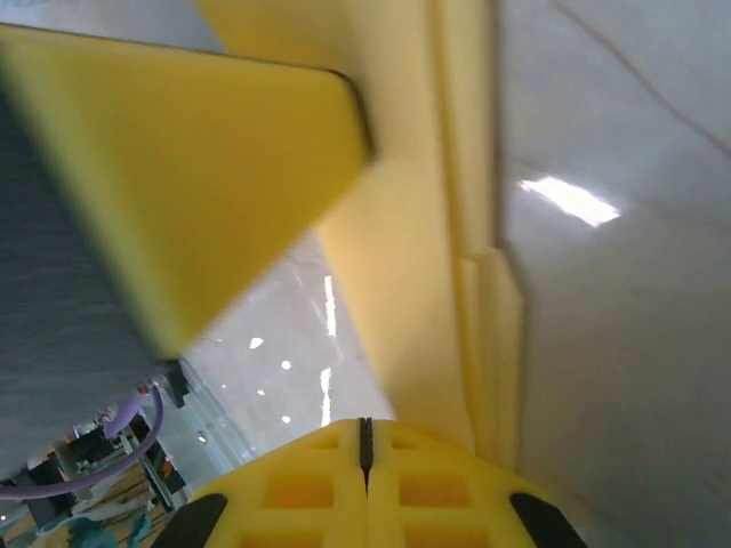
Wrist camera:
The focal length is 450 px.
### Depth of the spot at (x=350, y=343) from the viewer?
10.3 centimeters

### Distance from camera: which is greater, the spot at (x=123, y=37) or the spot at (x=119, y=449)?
the spot at (x=119, y=449)

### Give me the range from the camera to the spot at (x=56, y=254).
4.5 centimeters

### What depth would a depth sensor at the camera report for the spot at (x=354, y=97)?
6.5 centimeters

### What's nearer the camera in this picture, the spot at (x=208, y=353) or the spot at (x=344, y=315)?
the spot at (x=344, y=315)

